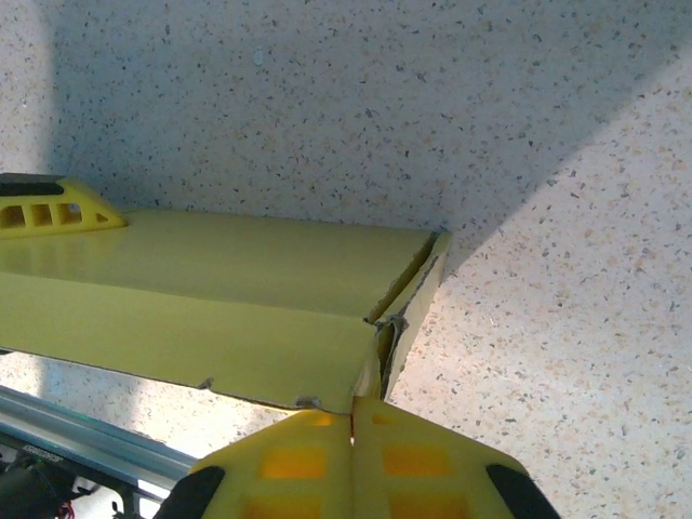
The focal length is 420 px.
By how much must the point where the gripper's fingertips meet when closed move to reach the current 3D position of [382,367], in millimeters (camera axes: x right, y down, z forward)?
(8, -7, 20)

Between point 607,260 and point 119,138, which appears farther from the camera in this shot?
point 119,138

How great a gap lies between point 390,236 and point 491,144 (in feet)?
0.218

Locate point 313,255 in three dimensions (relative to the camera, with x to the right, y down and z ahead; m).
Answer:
(-0.014, -0.003, 0.173)

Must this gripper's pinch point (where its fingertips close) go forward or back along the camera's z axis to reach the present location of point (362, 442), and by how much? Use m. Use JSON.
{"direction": "back", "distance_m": 0.023}

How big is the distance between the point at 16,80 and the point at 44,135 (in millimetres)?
42

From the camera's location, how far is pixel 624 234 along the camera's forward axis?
0.196 meters

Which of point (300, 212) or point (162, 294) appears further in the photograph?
point (300, 212)

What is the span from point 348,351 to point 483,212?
14.3 cm

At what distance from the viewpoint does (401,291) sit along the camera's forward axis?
0.143 metres

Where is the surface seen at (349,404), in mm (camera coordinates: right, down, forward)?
(0, 28, 84)

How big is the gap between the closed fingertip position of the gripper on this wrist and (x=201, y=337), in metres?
0.044

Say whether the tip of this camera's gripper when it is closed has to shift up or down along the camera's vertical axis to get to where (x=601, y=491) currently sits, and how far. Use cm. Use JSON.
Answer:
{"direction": "down", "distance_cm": 8.9}

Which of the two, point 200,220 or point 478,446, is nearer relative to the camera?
point 478,446

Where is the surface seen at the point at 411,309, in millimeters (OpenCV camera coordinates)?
(20, 14, 132)

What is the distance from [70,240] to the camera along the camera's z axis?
0.190 metres

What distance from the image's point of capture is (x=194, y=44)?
0.247 metres

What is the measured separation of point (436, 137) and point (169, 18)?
175 millimetres

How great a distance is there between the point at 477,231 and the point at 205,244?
5.26 inches

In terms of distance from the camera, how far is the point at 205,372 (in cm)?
9.7

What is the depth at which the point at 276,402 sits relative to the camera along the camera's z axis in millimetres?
88

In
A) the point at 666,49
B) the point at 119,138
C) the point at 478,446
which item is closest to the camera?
the point at 478,446

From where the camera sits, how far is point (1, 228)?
0.186 metres

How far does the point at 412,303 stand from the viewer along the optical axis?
0.134 metres

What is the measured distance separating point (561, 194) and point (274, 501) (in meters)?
0.194

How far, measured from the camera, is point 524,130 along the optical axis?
20.0 cm

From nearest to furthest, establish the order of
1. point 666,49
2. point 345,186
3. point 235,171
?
point 666,49, point 345,186, point 235,171
